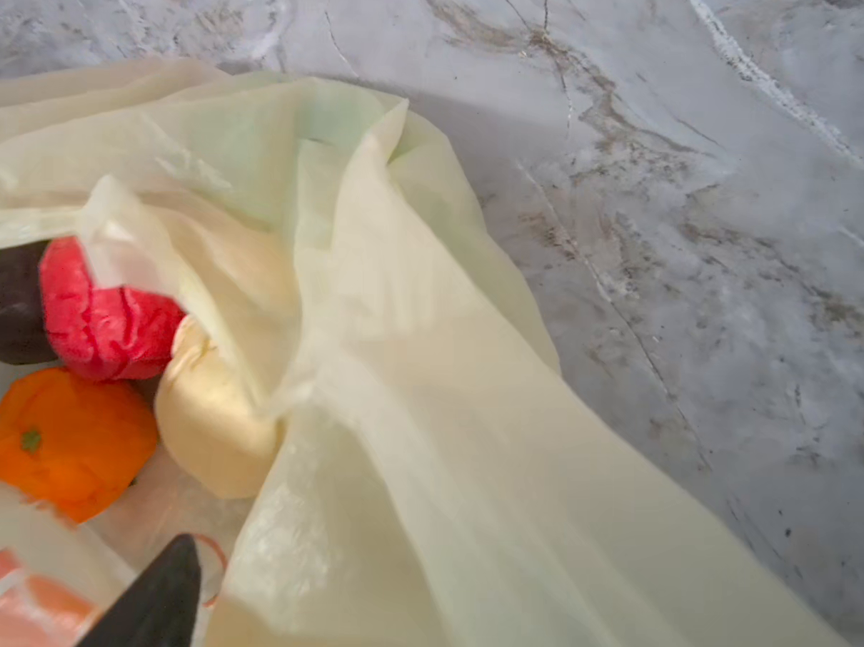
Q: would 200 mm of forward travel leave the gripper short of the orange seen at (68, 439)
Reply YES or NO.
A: NO
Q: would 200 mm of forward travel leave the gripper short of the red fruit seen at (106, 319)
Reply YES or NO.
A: NO
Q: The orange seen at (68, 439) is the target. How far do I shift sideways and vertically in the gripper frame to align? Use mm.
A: The sideways and vertical offset from the gripper's axis to the orange seen at (68, 439) is 130 mm left and 57 mm down.
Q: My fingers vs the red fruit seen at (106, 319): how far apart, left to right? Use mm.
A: To line the gripper up with the red fruit seen at (106, 319), it needs to move 113 mm left.
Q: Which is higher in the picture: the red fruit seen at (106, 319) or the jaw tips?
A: In the picture, the red fruit seen at (106, 319) appears higher than the jaw tips.
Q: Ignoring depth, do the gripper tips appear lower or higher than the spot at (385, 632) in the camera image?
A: In the camera image, the gripper tips appear higher than the spot at (385, 632).
